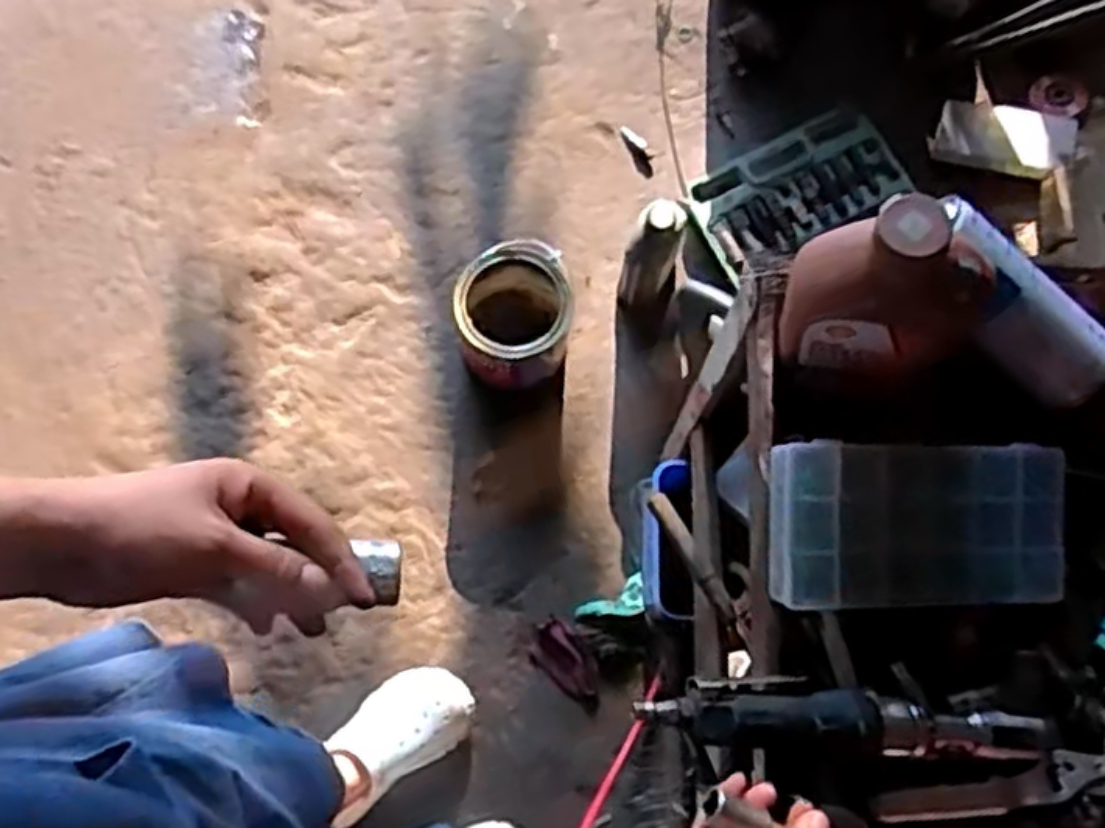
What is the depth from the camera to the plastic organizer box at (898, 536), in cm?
65.9
